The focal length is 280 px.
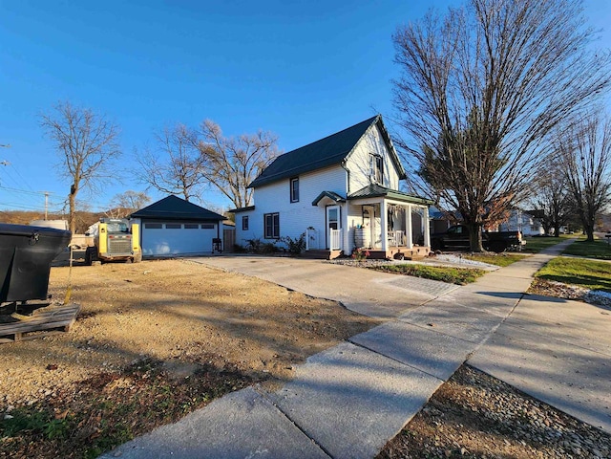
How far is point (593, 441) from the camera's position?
7.02 ft

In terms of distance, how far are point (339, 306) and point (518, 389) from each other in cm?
303

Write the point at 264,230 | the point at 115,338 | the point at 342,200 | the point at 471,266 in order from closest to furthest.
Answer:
the point at 115,338, the point at 471,266, the point at 342,200, the point at 264,230

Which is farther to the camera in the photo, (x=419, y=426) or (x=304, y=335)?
(x=304, y=335)

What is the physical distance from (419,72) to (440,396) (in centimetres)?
1900

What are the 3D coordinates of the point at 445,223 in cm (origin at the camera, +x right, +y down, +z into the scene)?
(1404, -62, 2808)

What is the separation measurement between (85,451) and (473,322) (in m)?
5.21

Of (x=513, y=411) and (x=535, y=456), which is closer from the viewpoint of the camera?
(x=535, y=456)

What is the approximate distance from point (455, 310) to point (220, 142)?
3261 cm

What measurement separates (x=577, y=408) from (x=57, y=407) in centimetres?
446

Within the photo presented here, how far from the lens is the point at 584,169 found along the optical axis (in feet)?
92.9

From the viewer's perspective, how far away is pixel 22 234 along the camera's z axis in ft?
11.1

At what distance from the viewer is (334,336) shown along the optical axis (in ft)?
13.0

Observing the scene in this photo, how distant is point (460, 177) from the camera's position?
1692cm

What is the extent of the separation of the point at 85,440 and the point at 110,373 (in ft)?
3.33

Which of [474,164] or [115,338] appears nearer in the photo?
[115,338]

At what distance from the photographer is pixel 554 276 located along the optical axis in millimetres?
9039

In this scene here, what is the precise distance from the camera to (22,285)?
11.4 feet

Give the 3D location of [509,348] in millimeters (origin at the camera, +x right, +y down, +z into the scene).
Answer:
(2747, 1602, 3770)

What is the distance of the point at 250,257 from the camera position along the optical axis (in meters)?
14.7

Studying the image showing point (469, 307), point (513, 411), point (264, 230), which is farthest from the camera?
point (264, 230)

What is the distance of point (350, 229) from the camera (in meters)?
14.3

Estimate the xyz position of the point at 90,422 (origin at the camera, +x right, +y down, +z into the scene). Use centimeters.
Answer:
(-160, 143, 208)
